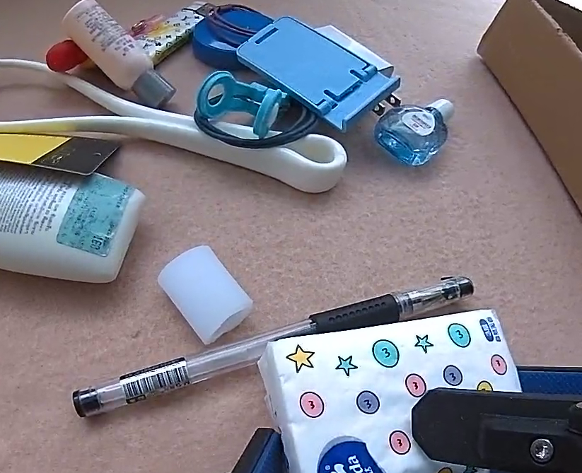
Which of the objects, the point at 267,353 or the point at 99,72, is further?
the point at 99,72

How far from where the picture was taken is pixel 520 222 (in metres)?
0.19

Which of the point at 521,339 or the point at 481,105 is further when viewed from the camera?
the point at 481,105

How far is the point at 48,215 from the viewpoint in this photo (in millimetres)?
133

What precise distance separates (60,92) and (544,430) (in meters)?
0.24

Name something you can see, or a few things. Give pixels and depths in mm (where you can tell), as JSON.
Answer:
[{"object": "ribbed white roller", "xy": [216, 141], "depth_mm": 174}, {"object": "pack", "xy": [356, 406], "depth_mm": 106}, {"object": "short translucent cap", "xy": [205, 293], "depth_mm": 138}, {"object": "white plastic bottle", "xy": [10, 214]}, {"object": "clear pen", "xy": [226, 356]}, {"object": "blue phone stand", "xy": [329, 66], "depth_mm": 193}]

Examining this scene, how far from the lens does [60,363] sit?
0.420 feet

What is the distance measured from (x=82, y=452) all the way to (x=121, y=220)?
0.08m

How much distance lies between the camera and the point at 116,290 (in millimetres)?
145

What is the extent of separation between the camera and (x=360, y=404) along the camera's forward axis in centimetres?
10.6

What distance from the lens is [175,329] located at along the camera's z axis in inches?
5.53

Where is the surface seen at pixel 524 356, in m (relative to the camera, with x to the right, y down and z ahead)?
(0.093, 0.047, 0.152)

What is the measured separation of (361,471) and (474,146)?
0.18 meters

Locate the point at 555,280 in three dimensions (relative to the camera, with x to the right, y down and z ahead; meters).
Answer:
(0.123, 0.017, 0.176)

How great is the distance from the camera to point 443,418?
0.10m

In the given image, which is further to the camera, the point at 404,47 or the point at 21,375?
the point at 404,47

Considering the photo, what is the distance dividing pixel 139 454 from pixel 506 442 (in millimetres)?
105

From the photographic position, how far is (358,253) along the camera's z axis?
167 millimetres
